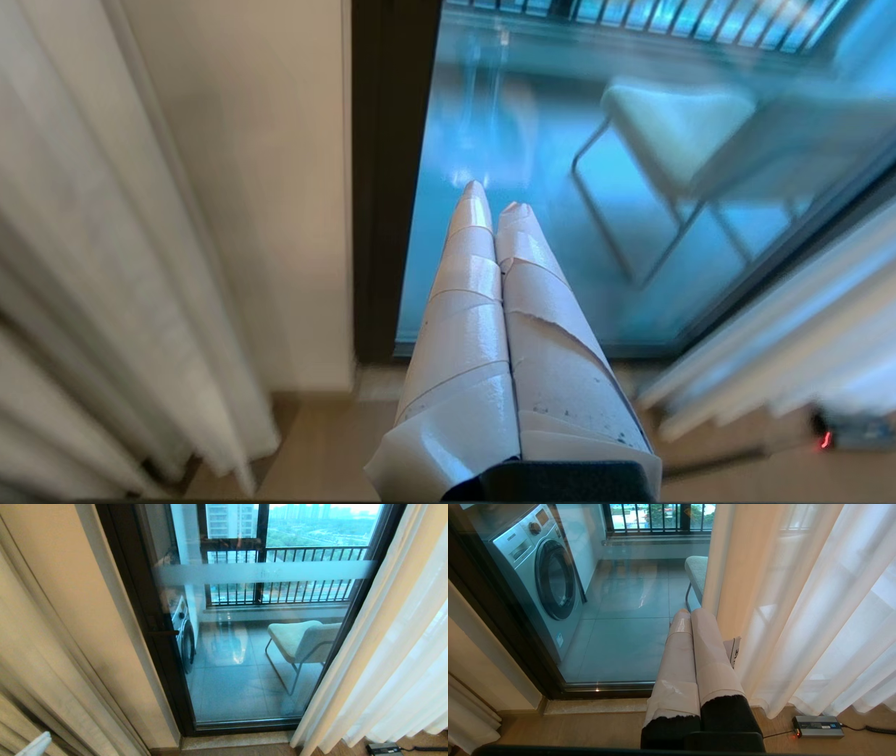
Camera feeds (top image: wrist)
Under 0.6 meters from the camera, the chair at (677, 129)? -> Nope
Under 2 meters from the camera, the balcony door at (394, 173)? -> Yep
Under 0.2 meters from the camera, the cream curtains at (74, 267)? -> Nope
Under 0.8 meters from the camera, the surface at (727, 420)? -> Nope
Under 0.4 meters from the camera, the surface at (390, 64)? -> Nope
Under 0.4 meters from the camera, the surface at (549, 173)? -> Nope
